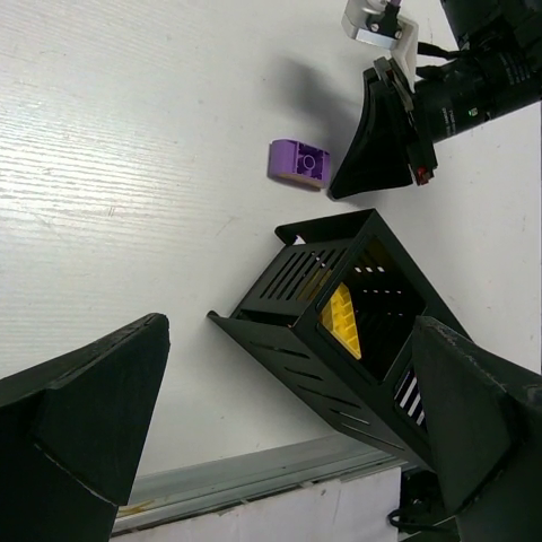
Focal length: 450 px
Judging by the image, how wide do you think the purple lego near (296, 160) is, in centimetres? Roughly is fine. about 3 cm
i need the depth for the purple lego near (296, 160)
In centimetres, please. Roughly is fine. about 40 cm
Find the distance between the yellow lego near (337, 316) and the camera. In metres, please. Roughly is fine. about 0.33 m
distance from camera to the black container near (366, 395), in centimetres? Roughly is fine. about 31 cm
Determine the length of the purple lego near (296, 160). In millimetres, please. about 59 mm
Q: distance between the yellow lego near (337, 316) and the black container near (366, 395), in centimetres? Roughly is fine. about 6 cm
